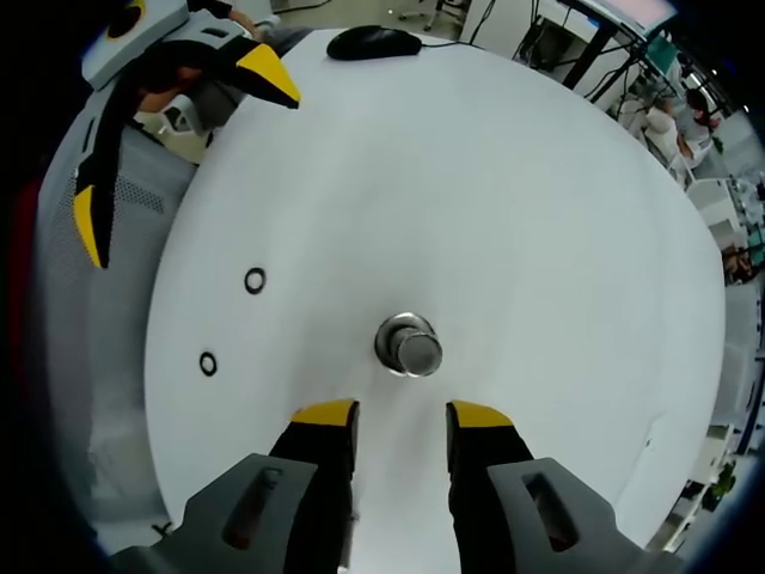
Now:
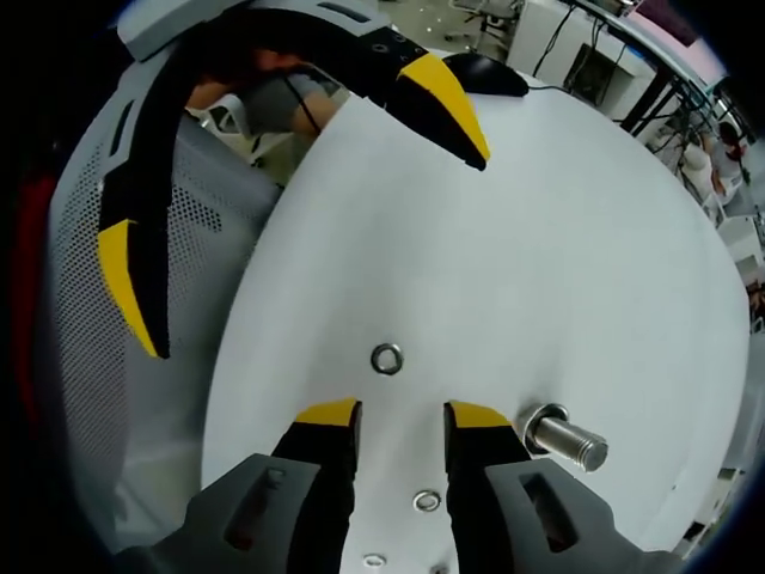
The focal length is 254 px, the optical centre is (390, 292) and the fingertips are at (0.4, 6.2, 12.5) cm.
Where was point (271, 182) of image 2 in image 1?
[188, 162]
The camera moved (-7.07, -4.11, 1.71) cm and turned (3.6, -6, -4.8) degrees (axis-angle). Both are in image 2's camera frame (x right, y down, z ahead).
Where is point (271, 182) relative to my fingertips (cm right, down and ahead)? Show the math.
Same point in image 1: (188, 162)
Lens distortion: too large to triangulate
Depth ≈ 17.4 cm
Right of the camera ≈ -9.5 cm
Down from the camera ≈ -8.8 cm
Offset = (right, down, depth) - fingertips = (-9.5, -8.8, 17.4) - (0.4, 6.2, 12.5) = (-9.9, -15.0, 4.9) cm
Between the fingers? no
